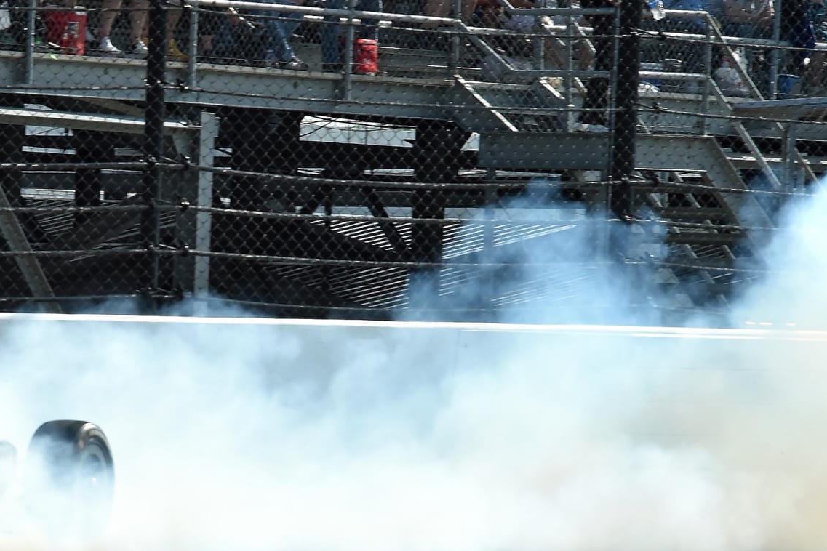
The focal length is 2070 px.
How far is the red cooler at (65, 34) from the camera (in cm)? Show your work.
Edges: (67, 9), (67, 54)
Real size ≈ 29.9 cm
Apparent size = 54 - 9 = 45 px
Distance from the camera = focal length · real size / apparent size = 2070 · 29.9 / 45 = 1375.4 cm
